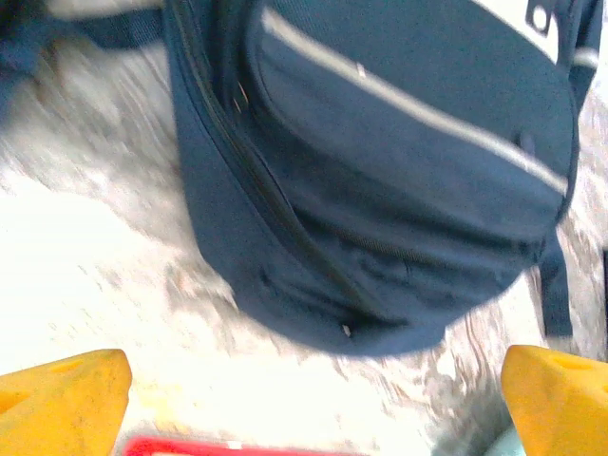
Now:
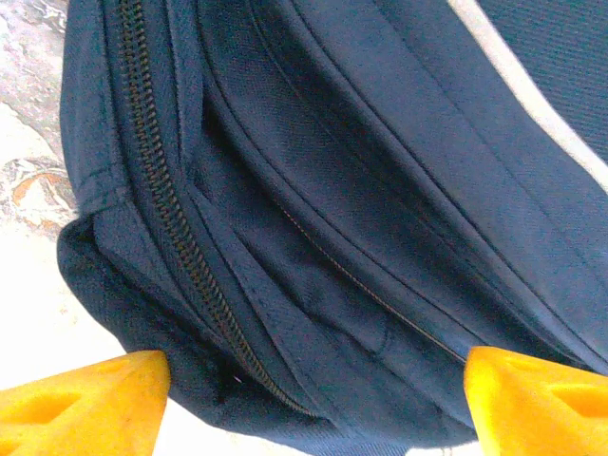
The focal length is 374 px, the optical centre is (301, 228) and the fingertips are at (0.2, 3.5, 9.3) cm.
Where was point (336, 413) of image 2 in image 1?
[405, 315]
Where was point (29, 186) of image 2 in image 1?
[182, 276]
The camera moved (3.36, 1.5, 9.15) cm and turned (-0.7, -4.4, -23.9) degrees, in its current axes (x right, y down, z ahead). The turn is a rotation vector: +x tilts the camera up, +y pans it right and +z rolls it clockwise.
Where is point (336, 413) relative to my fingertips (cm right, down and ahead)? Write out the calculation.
In image 1: (405, 315)
Lens distortion: small
Corrected for the turn = (405, 315) rotated by (0.7, 4.4, 23.9) degrees = (391, 353)
Shift in y = 353 - 413 = -60 px
Pixels from centre = 353 - 228 = 125 px
Depth = (focal length * move down - pixels from centre * move ahead) / shift = (374 * 1.5 - 125 * 9.15) / (-60) = (561 - 1143.75) / (-60) = -582.75 / (-60) = 9.7 cm
Right of the camera = (x - centre x) * depth / focal length = (336 - 301) * 9.7 / 374 = 0.9 cm
Down from the camera = (y - centre y) * depth / focal length = (413 - 228) * 9.7 / 374 = 4.8 cm
From the fingertips = (right, down, depth) - fingertips = (0.9, 4.8, 9.7) - (0.2, 3.5, 9.3) = (0.7, 1.3, 0.4) cm
Is that point where the fingertips would close? maybe
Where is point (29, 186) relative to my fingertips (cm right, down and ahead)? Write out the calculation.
In image 1: (182, 276)
Lens distortion: small
Corrected for the turn = (182, 276) rotated by (0.7, 4.4, 23.9) degrees = (204, 225)
Shift in x = 204 - 29 = 175 px
Pixels from centre = 204 - 301 = -97 px
Depth = (focal length * move right - pixels from centre * move ahead) / shift = (374 * 3.36 - (-97) * 9.15) / 175 = (1256.64 - (-887.55)) / 175 = 2144.19 / 175 = 12.3 cm
Right of the camera ~ -9.1 cm
Down from the camera ~ -1.4 cm
From the fingertips = (right, down, depth) - fingertips = (-9.1, -1.4, 12.3) - (0.2, 3.5, 9.3) = (-9.3, -4.9, 3.0) cm
Is that point where the fingertips would close? no
